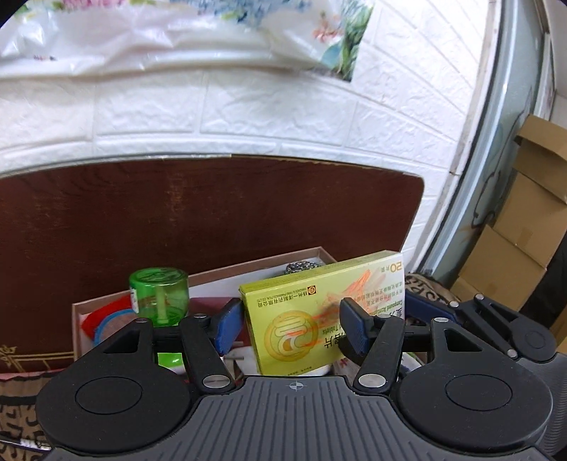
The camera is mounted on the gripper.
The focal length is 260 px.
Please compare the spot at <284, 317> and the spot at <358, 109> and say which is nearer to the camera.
spot at <284, 317>
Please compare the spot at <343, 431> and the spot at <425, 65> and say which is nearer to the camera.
spot at <343, 431>
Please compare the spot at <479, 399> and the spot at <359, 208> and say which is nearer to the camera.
spot at <479, 399>
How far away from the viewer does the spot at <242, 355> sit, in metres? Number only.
0.198
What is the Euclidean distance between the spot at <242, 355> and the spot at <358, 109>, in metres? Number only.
0.321
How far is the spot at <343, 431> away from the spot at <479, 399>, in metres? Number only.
0.036
